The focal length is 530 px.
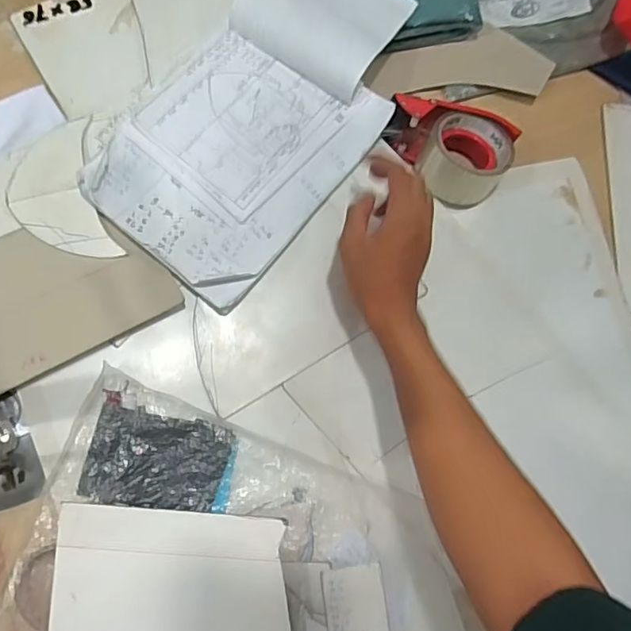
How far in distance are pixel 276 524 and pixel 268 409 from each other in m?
0.118

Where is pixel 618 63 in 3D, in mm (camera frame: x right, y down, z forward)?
(377, -313, 735)

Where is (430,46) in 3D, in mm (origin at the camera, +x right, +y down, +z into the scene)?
(131, -315, 668)

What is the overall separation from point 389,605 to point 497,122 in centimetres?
52.7

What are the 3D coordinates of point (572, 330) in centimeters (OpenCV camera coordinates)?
(28.5, 2.1, 62.6)

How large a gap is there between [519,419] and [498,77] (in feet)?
1.356

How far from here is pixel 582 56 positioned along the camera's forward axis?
724 millimetres

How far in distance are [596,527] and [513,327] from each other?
24.0 centimetres

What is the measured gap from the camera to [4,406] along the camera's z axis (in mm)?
482

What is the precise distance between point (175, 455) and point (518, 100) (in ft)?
1.936

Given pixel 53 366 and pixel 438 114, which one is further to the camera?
pixel 438 114

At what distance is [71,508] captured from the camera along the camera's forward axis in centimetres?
45.0

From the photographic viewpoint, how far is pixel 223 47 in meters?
0.599

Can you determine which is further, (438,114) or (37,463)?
(438,114)

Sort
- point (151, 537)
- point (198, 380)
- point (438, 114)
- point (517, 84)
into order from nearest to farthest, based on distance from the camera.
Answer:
point (151, 537), point (198, 380), point (438, 114), point (517, 84)

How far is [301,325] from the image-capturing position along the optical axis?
0.564 metres

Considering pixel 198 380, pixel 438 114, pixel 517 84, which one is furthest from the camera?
pixel 517 84

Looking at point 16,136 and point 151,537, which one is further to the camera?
point 16,136

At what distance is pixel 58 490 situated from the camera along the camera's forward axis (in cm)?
46.5

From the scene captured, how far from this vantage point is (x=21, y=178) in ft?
1.741

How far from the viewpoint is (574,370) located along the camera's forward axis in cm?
62.5

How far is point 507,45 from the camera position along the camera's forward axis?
26.86 inches

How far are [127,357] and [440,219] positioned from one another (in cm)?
37.7
